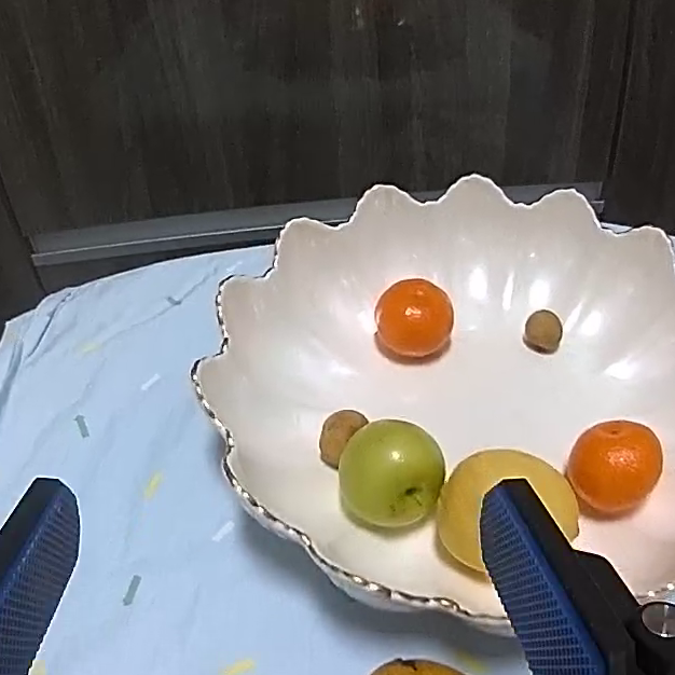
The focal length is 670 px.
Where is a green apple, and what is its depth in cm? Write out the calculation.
Position in the image: (391, 465)
Edges: (391, 419), (391, 527)
Size in the image = 527 - 419 = 108 px
True size ≈ 4.7 cm
Depth = focal length × true size / size in the image = 670 × 4.7 / 108 = 29.2 cm
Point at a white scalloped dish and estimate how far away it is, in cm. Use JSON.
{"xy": [649, 343], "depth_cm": 33.6}
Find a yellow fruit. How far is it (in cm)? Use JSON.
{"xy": [463, 498], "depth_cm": 25.4}
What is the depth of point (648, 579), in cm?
21.3
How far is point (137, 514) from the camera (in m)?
0.316
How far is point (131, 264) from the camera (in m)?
0.633
